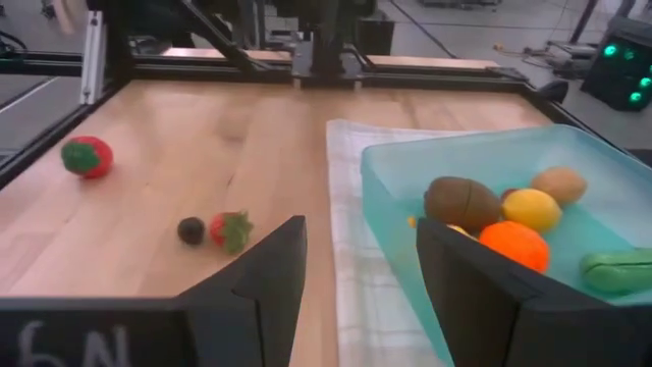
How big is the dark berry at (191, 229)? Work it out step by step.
Physical size ≈ 2.5 cm
Opposite edges: (191, 217), (191, 246)
Size in the image = 246 − 217 = 29 px
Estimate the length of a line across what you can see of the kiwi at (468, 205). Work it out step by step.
Physical size ≈ 6.8 cm
Opposite edges: (426, 190), (501, 217)
Size in the image = √((501 − 426)² + (217 − 190)²) = 80 px
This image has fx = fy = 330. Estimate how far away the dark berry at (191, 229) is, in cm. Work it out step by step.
Distance = focal length × physical size / size in the image = 330 × 2.5 / 29 = 28.4 cm
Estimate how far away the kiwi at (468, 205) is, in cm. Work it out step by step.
Distance = focal length × physical size / size in the image = 330 × 6.8 / 80 = 28.1 cm
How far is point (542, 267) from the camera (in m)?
0.25
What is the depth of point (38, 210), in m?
0.31
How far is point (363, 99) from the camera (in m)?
0.56
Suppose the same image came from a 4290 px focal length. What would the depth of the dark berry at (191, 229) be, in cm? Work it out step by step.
Distance = focal length × physical size / size in the image = 4290 × 2.5 / 29 = 369.8 cm
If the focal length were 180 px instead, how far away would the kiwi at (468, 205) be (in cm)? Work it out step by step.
Distance = focal length × physical size / size in the image = 180 × 6.8 / 80 = 15.3 cm
